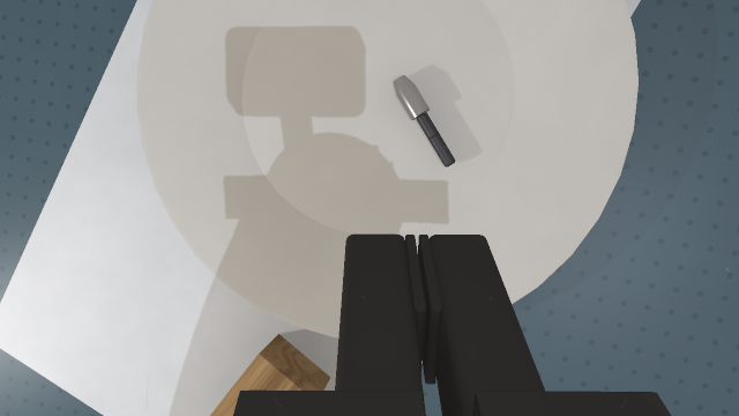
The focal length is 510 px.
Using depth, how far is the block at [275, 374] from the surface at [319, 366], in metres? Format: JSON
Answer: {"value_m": 0.04}
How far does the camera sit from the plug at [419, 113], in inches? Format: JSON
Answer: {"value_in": 10}
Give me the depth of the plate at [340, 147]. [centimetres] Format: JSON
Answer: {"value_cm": 28}
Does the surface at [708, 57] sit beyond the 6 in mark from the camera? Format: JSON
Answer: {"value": true}
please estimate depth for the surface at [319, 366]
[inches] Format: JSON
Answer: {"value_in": 11}
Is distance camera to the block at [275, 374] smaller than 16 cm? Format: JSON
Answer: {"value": false}
